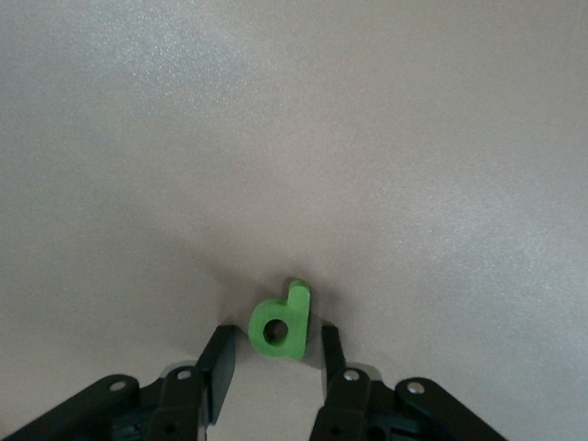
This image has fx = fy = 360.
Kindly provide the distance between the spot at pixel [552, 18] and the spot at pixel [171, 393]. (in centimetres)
18.6
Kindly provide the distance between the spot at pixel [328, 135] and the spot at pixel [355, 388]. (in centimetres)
9.2
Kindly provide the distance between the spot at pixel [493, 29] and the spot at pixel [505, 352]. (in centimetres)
13.3
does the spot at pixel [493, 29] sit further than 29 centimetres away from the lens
no
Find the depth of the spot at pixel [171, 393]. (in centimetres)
10.5
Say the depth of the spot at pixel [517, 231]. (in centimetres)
14.6
